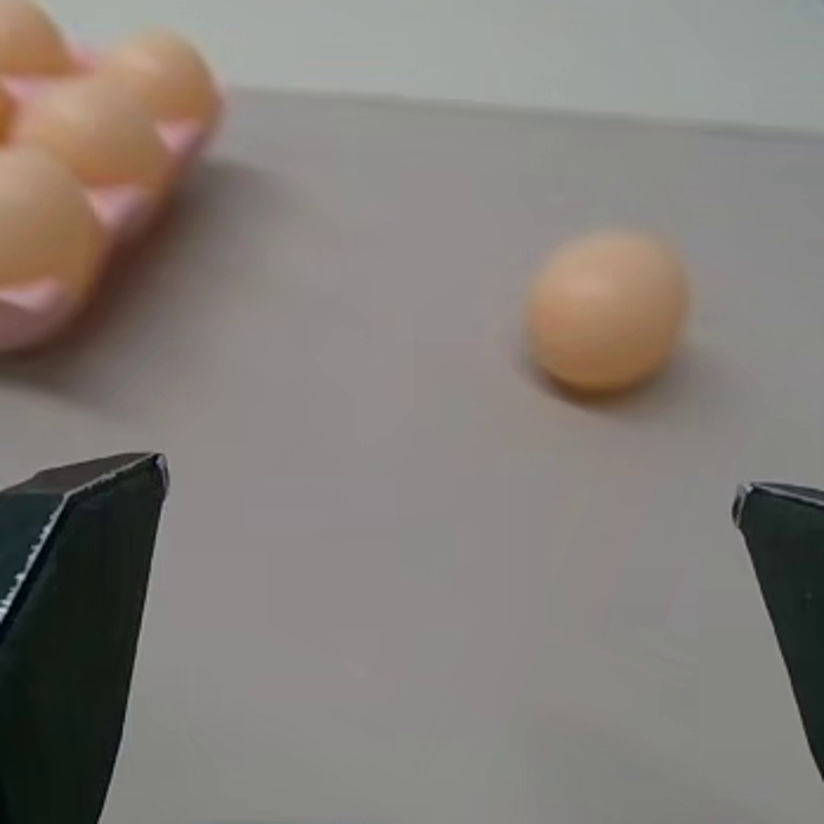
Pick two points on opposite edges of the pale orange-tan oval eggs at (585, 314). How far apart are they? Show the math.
True size ≈ 4.1 cm
Opposite edges: (525, 314), (685, 314)
Size in the image = 685 - 525 = 160 px
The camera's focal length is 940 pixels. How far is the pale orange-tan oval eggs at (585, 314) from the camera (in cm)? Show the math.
Distance from the camera = focal length × true size / size in the image = 940 × 4.1 / 160 = 24.1 cm
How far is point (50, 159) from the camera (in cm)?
22.5
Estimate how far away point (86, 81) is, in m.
0.261
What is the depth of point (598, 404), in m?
0.242
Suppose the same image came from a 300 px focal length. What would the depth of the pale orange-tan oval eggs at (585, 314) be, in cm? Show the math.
Distance from the camera = focal length × true size / size in the image = 300 × 4.1 / 160 = 7.7 cm
